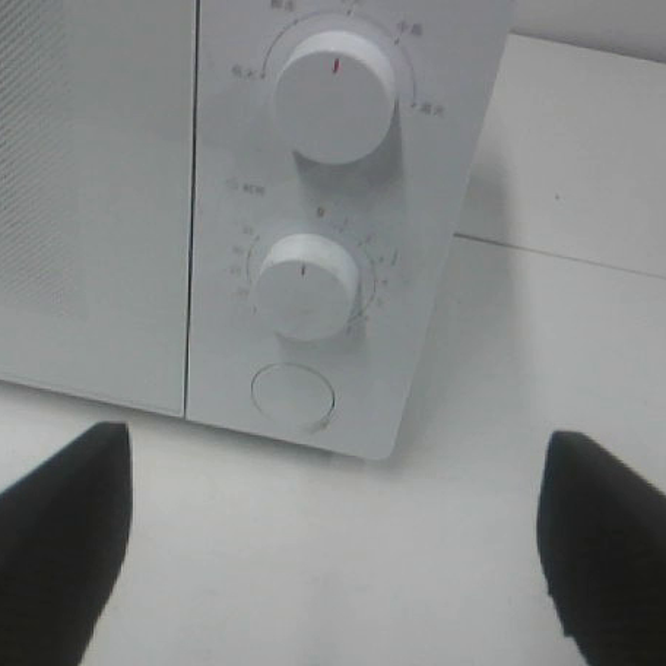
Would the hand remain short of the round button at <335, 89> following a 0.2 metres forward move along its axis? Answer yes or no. No
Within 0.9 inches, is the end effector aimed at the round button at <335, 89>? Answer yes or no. No
